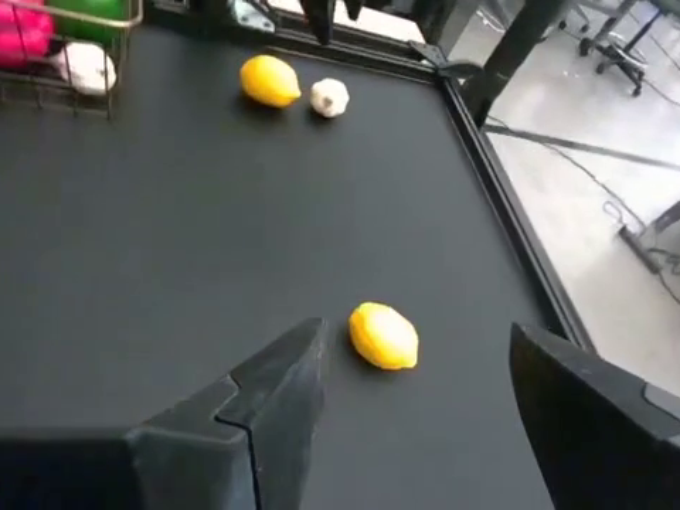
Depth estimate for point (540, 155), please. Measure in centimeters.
254 cm
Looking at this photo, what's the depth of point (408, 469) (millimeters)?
376 mm
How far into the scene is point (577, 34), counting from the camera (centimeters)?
397 cm
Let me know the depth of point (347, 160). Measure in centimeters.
57 cm
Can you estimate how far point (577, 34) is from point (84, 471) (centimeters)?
493 cm
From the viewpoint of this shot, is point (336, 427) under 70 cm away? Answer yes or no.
yes
